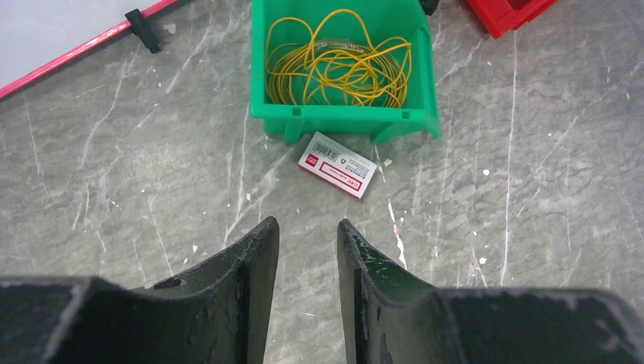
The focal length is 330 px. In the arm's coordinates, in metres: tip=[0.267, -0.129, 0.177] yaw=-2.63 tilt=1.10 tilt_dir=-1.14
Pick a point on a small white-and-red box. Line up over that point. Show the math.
Small white-and-red box: at (329, 159)
Spot straight below the gripper: (286, 237)
Error right in the image ≈ 0.039 m
Error up in the image ≈ 0.073 m
Image right, in the arm's axes = (cos(yaw), sin(yaw)) = (cos(-2.63), sin(-2.63)) = (-0.872, -0.490)
Image up, in the arm's axes = (-sin(yaw), cos(yaw)) = (0.490, -0.872)
Move = error right × image right + error up × image up = 0.039 × (-0.872, -0.490) + 0.073 × (0.490, -0.872) = (0.002, -0.083) m
New position = tip + move = (0.267, -0.129) + (0.002, -0.083) = (0.269, -0.212) m
Distance to move = √(0.002² + (-0.083)²) = 0.083 m
Lined up before moving (within 0.02 m)? 0.083 ≥ 0.02, so no
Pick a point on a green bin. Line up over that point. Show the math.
Green bin: at (392, 17)
Spot straight below the gripper: (286, 237)
Error right in the image ≈ 0.090 m
Error up in the image ≈ 0.204 m
Image right, in the arm's axes = (cos(yaw), sin(yaw)) = (cos(-2.63), sin(-2.63)) = (-0.872, -0.490)
Image up, in the arm's axes = (-sin(yaw), cos(yaw)) = (0.490, -0.872)
Move = error right × image right + error up × image up = 0.090 × (-0.872, -0.490) + 0.204 × (0.490, -0.872) = (0.021, -0.222) m
New position = tip + move = (0.267, -0.129) + (0.021, -0.222) = (0.288, -0.351) m
Distance to move = √(0.021² + (-0.222)²) = 0.223 m
Lined up before moving (within 0.02 m)? 0.223 ≥ 0.02, so no
